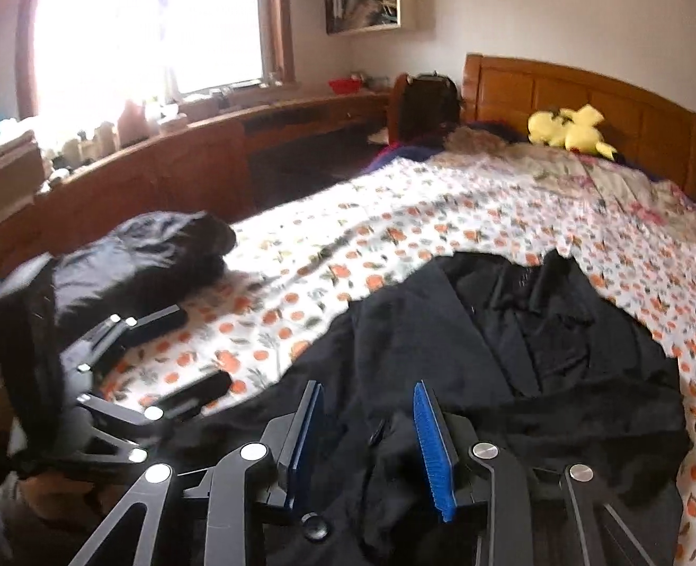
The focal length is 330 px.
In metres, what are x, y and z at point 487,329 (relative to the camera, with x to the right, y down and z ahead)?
(0.184, 0.060, 0.400)

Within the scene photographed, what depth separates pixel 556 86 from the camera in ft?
4.148

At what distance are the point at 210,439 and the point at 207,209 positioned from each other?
1105mm

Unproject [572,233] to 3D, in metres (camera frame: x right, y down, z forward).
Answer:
(0.535, -0.129, 0.643)

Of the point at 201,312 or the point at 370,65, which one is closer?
the point at 201,312

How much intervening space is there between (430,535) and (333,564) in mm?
79

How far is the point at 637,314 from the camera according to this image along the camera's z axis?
39.1cm

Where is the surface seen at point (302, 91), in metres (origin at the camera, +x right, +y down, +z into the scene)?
(-0.308, -1.222, 1.805)

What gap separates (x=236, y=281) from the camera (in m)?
0.554

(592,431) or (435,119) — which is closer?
(592,431)

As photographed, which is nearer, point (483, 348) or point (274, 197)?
point (483, 348)

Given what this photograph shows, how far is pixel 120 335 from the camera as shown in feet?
0.670

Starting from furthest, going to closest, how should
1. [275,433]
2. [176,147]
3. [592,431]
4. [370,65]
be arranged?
[370,65], [176,147], [592,431], [275,433]

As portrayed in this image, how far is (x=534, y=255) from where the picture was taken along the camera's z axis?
0.571 m

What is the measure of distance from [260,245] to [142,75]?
134.4 cm

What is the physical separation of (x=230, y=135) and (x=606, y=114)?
6.020 feet

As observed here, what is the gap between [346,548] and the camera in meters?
0.189

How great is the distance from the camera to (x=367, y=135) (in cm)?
175.4

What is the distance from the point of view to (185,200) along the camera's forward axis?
1.094 m

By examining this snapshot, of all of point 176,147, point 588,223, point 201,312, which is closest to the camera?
point 201,312

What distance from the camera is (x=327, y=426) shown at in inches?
11.78

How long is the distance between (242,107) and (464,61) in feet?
4.398

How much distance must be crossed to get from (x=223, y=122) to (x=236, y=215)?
0.399m
